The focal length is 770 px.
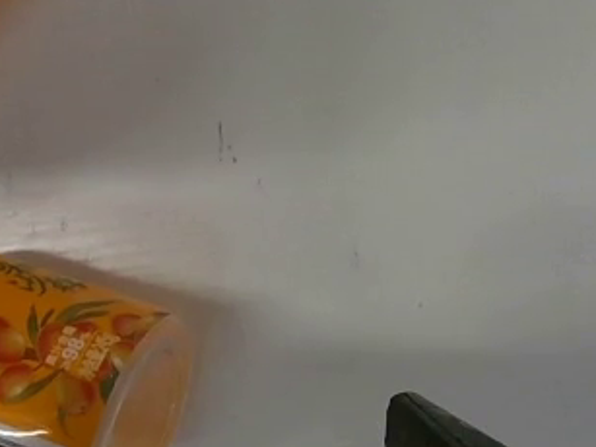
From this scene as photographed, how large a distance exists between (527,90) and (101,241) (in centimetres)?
13.8

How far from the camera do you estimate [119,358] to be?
17.5 centimetres

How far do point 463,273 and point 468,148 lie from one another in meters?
0.038

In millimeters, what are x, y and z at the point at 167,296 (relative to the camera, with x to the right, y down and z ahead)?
(-41, 23, 238)

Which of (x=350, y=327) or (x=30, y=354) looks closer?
(x=30, y=354)

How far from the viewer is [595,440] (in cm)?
23.6

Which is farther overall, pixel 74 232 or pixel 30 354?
pixel 74 232

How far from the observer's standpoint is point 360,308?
239 mm

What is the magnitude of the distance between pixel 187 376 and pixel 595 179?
135mm

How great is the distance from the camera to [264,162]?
24.2 cm

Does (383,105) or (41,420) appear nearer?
(41,420)

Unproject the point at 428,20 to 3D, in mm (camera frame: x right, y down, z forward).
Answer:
(38, -61, 247)

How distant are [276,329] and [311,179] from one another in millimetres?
48

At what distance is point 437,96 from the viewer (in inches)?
9.63

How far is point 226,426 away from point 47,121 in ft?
0.372

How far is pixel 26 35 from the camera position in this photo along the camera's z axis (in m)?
0.245

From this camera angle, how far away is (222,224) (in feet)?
0.789

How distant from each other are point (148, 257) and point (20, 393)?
0.251 feet

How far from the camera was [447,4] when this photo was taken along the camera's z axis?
0.247m

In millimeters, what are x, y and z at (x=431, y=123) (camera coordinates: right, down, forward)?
(40, -30, 244)

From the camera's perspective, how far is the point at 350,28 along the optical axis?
24.6 centimetres
